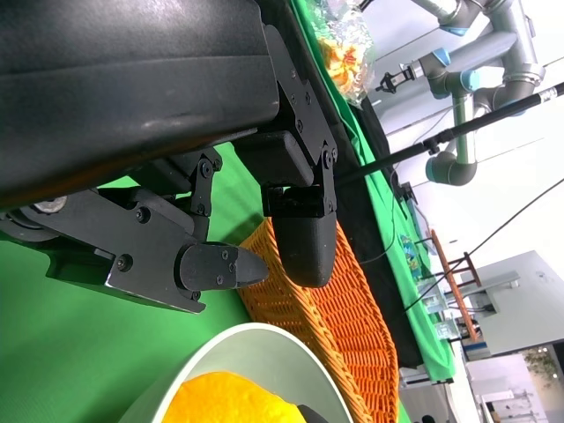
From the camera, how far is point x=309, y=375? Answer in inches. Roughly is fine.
10

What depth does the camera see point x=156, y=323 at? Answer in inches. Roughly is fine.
10

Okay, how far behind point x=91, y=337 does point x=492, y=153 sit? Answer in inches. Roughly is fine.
66

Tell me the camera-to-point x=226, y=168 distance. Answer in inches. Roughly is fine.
17

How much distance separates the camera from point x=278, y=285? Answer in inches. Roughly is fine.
13

